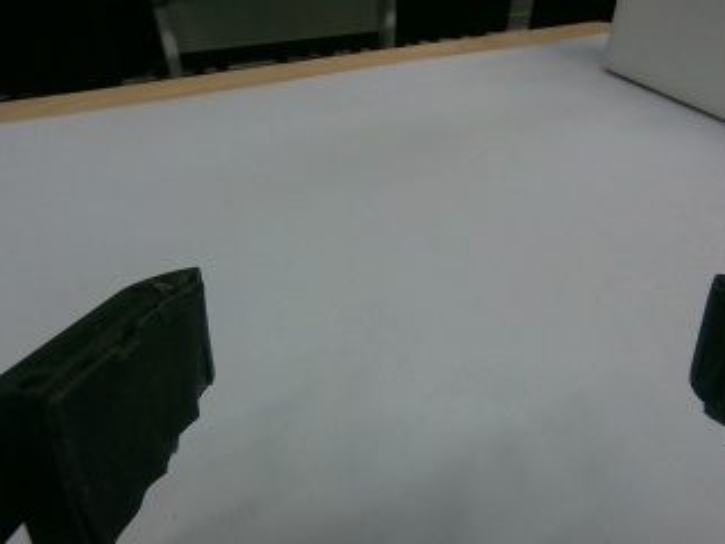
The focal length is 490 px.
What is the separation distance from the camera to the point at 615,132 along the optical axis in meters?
0.347

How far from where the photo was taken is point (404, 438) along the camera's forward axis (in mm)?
167

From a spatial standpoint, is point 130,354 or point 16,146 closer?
point 130,354

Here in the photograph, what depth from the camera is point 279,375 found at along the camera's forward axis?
18.8cm

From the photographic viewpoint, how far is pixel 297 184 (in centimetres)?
29.1

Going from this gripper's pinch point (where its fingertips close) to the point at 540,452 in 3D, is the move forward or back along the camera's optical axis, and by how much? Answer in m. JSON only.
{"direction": "forward", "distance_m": 0.052}

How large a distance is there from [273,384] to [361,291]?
0.195 feet

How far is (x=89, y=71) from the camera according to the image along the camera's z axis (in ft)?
5.035

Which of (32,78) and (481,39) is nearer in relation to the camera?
(481,39)

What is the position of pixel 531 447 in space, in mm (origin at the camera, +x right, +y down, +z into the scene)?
(58, 60, 163)

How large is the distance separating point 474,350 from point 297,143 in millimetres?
196

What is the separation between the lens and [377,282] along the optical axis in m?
0.227

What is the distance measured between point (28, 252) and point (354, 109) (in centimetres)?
22.7

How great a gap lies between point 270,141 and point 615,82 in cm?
31.2

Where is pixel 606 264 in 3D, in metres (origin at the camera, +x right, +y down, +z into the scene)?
(0.122, -0.004, 0.236)

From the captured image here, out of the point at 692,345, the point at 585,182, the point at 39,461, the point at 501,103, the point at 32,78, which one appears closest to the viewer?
the point at 39,461

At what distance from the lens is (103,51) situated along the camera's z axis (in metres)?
1.470

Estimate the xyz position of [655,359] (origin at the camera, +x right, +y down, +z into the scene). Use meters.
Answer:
(0.120, 0.036, 0.190)

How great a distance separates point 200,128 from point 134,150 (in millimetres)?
46

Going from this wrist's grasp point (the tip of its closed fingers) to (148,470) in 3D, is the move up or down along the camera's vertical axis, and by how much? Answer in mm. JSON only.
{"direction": "down", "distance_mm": 26}

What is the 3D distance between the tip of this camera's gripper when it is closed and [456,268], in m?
0.126

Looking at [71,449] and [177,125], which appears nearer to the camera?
[71,449]

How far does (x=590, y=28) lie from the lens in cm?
58.0

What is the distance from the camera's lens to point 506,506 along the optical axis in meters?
0.149

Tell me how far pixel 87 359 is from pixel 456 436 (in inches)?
5.19

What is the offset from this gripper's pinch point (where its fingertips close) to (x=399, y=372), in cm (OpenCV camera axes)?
(-0.5, 3.7, 7.8)

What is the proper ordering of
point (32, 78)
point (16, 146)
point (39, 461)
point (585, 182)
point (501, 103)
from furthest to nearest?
1. point (32, 78)
2. point (501, 103)
3. point (16, 146)
4. point (585, 182)
5. point (39, 461)
